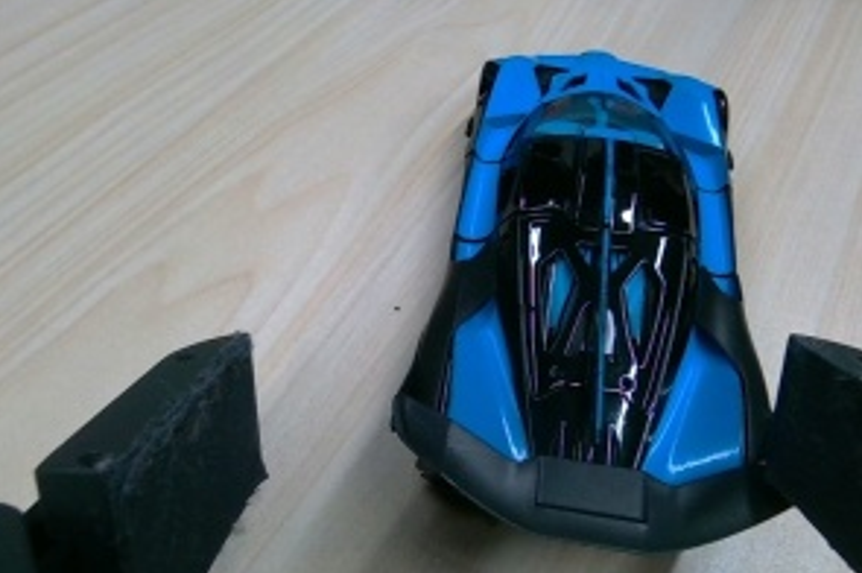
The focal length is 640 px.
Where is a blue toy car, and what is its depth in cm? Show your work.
Pixel: (580, 401)
Edges: (429, 326), (739, 283)
Apparent size = √((739 - 429)² + (326 - 283)²) = 313 px
True size ≈ 5.9 cm
Distance = focal length × true size / apparent size = 640 × 5.9 / 313 = 12.1 cm
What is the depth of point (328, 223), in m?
0.173
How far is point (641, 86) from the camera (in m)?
0.174
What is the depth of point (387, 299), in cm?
16.0
